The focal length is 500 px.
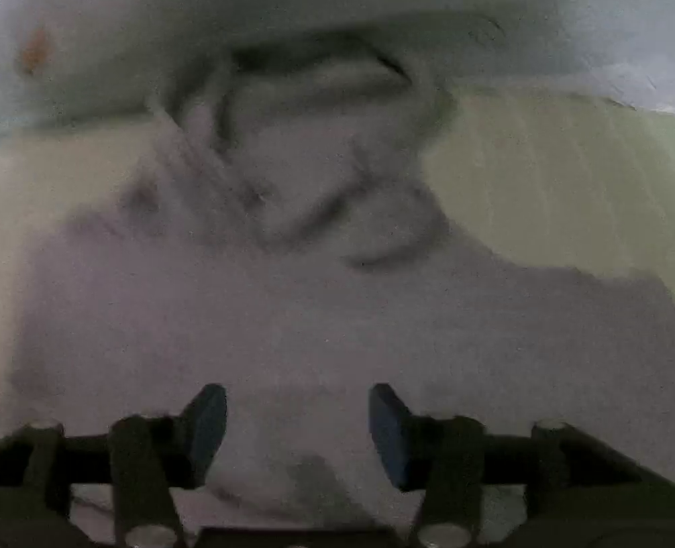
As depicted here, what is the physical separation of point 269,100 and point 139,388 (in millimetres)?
258

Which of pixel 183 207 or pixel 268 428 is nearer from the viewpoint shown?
pixel 268 428

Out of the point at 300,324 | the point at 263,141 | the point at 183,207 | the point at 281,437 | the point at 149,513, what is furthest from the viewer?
the point at 263,141

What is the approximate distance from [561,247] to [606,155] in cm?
11.7

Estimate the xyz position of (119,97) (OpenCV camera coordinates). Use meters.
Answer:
(-0.194, -0.160, 0.401)

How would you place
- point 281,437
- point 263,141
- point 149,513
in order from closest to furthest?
point 149,513
point 281,437
point 263,141

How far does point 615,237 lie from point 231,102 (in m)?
0.309

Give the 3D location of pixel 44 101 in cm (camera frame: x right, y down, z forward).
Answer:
(-27.8, -16.7, 40.0)

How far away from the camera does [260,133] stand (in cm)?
36.4

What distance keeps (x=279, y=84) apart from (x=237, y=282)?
19.9cm

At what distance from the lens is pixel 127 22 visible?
1.084ft

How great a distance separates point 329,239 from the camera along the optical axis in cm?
27.7

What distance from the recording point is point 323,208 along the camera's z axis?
30.0 cm

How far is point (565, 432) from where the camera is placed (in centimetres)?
8.6

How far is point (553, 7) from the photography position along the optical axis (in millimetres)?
328

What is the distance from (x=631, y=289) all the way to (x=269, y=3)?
0.994 ft

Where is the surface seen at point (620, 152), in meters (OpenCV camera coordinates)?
(0.220, -0.093, 0.335)

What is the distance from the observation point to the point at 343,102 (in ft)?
1.233

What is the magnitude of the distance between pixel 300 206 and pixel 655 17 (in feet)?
1.115

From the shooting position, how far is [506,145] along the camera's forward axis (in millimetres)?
357

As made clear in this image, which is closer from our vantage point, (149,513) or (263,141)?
(149,513)

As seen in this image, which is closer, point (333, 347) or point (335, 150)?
point (333, 347)

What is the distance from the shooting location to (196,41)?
0.351m
